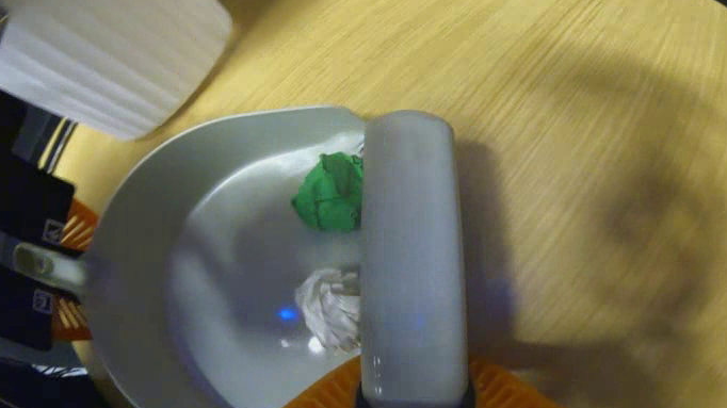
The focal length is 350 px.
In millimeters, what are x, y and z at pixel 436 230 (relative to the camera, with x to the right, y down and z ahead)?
(24, 10, 110)

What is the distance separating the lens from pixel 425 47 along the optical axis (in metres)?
0.196

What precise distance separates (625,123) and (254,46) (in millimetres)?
284

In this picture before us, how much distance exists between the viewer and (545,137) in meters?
0.155

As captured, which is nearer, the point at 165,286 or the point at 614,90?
the point at 614,90

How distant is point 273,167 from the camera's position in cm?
20.1

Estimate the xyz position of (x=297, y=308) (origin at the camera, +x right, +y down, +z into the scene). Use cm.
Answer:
(-3.6, 6.2, 17.1)

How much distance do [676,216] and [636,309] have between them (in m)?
0.059

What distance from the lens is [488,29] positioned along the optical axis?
18.7cm

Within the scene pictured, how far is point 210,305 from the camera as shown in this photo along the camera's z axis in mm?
191

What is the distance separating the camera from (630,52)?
0.150 meters

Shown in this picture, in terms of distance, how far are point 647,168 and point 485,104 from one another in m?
0.099

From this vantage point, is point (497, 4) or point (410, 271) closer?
point (410, 271)

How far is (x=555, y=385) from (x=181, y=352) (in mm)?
225

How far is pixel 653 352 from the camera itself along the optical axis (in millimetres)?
104

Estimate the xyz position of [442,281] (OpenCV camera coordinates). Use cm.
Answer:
(2.5, 2.9, 10.5)

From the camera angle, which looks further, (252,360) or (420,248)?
(252,360)

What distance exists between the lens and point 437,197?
0.114 metres

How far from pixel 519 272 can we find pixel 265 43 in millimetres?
269

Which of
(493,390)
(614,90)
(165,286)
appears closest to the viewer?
(493,390)

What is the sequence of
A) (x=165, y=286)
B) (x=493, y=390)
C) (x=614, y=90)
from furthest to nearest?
1. (x=165, y=286)
2. (x=614, y=90)
3. (x=493, y=390)

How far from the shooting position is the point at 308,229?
182 millimetres

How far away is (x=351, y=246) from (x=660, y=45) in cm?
26.0
